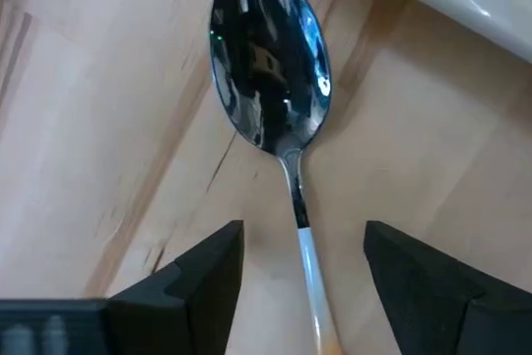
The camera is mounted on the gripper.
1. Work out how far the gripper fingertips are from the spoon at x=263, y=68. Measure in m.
0.056
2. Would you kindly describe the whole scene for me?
A shiny metal spoon with a partly pale handle lies on a light wooden surface with darker grain streaks. Black gripper fingers reach in from the bottom of the view on either side of the handle. Part of a smooth white object shows in the top right corner.
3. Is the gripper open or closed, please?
Open
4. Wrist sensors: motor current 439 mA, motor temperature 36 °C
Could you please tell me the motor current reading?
The motor current is 439 mA.
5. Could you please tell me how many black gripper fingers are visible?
Two fingers
